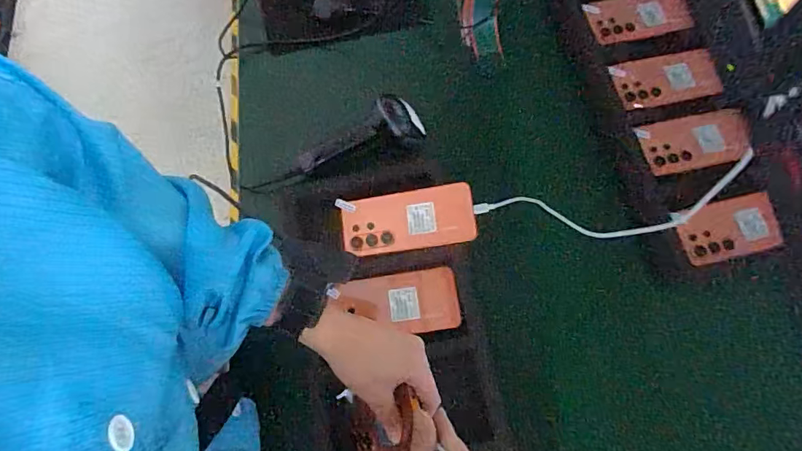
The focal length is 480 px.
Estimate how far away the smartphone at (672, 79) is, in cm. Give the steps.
Edges: (614, 88), (715, 68)
Real size across the line of sight ≈ 15.4 cm
Size in pixels = √((715 − 614)² + (88 − 68)²) = 103 px
Depth = focal length × real size / size in pixels = 480 × 15.4 / 103 = 71.8 cm
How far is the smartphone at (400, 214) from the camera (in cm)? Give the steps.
Edges: (342, 233), (474, 211)
Real size across the line of sight ≈ 17.4 cm
Size in pixels = √((474 − 342)² + (233 − 211)²) = 134 px
Depth = focal length × real size / size in pixels = 480 × 17.4 / 134 = 62.3 cm
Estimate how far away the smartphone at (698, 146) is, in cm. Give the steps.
Edges: (641, 153), (748, 130)
Real size across the line of sight ≈ 15.5 cm
Size in pixels = √((748 − 641)² + (153 − 130)²) = 109 px
Depth = focal length × real size / size in pixels = 480 × 15.5 / 109 = 68.3 cm
